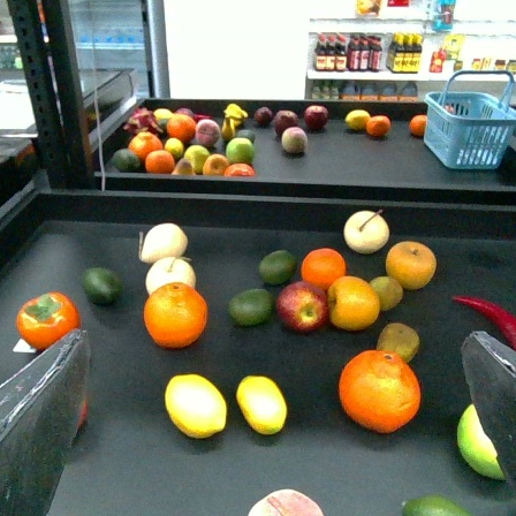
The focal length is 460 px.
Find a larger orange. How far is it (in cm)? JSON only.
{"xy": [379, 391], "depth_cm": 55.3}
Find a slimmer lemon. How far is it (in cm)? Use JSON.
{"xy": [260, 403], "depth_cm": 57.8}
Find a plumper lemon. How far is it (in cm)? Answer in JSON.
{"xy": [197, 406], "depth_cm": 56.5}
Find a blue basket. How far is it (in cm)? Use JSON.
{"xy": [471, 130], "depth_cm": 143.3}
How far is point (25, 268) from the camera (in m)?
0.926
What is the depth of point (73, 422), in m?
0.094
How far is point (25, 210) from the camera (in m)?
1.009
